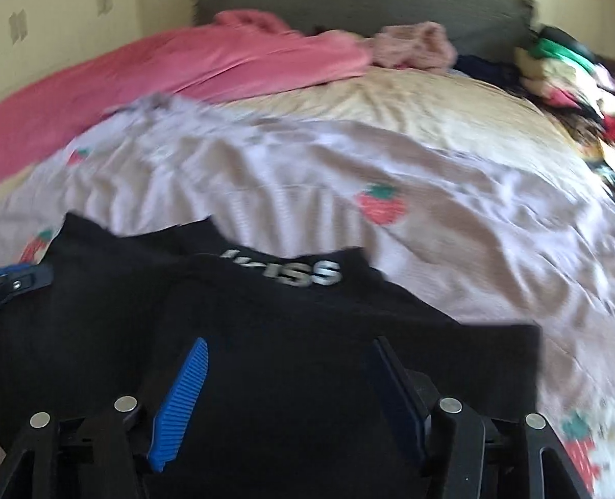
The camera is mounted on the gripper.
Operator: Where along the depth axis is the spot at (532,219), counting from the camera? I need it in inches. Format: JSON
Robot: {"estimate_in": 12.2}
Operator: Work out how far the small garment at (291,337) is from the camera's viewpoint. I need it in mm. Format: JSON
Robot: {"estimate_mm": 181}
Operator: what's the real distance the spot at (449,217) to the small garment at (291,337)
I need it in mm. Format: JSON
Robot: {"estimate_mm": 199}
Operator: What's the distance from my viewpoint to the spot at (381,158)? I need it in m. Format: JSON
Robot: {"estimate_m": 0.384}
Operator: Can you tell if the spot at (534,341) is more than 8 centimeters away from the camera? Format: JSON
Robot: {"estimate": true}
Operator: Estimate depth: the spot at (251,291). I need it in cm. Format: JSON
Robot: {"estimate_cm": 20.5}
